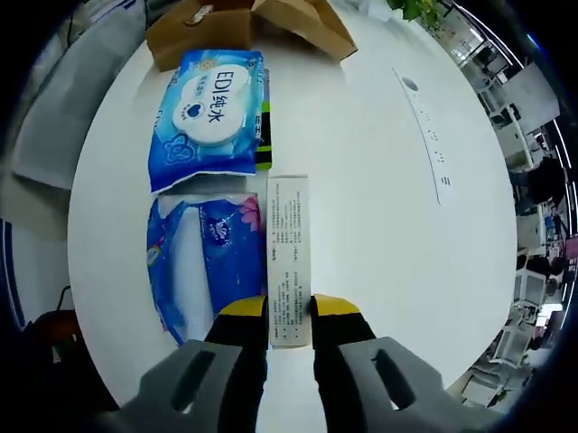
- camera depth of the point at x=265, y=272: 0.13 metres
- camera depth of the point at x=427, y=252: 0.20 metres
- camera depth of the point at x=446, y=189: 0.22 metres
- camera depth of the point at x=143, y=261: 0.15 metres
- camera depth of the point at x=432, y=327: 0.19 metres
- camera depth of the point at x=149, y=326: 0.14 metres
